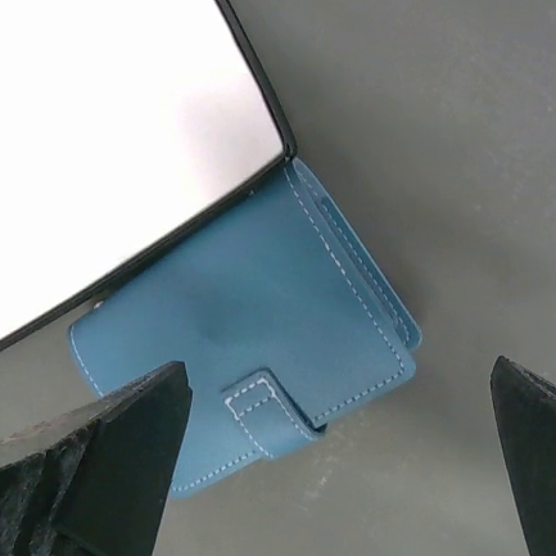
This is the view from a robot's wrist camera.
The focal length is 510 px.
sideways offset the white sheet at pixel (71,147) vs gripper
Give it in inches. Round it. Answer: 3 inches to the left
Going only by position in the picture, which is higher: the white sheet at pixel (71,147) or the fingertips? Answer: the white sheet at pixel (71,147)
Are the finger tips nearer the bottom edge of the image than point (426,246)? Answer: yes
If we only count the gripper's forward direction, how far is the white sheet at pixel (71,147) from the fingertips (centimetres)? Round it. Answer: 6 centimetres
